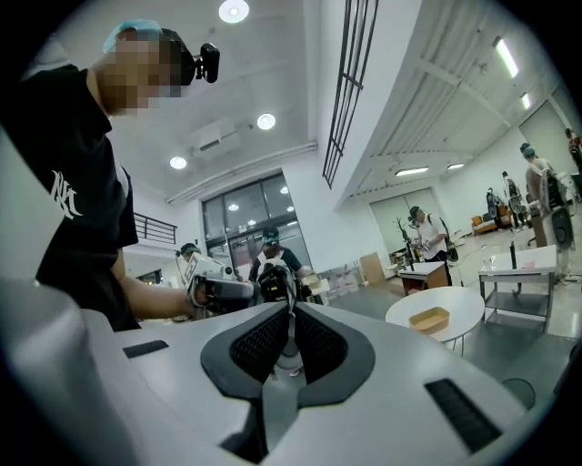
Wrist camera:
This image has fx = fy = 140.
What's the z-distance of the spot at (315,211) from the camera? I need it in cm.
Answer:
Its depth is about 436.5 cm.
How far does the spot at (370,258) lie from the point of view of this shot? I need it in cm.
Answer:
Looks like 389.8 cm.
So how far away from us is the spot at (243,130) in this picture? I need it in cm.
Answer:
It's 376.6 cm away.
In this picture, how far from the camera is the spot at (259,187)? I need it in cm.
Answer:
I'd estimate 501.1 cm.
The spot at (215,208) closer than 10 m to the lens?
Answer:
yep
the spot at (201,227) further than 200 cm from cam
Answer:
yep
